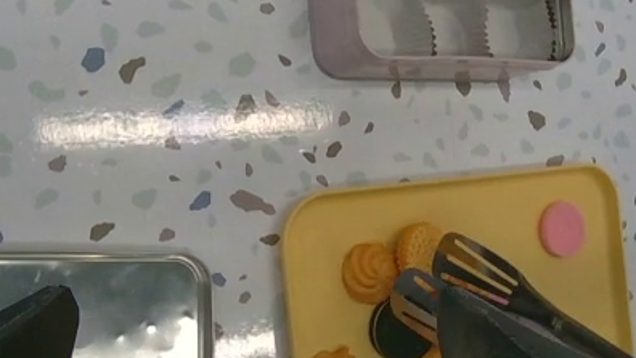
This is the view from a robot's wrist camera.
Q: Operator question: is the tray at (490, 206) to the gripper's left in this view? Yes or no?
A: No
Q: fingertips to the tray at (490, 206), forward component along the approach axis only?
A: Something like 227 millimeters.
